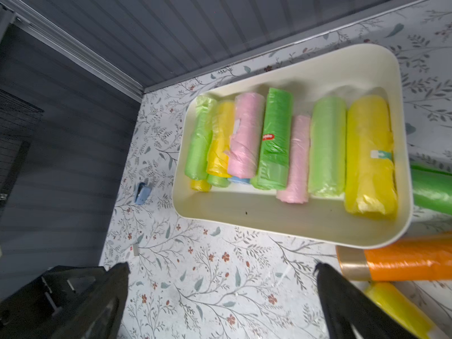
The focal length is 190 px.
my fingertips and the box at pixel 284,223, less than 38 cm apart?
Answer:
Yes
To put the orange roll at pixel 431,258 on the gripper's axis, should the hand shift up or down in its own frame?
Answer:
Down
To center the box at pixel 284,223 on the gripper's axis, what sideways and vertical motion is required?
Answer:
10.2 cm right, 14.2 cm down
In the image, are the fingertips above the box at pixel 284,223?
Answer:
No
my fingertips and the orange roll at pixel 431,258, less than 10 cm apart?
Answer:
No
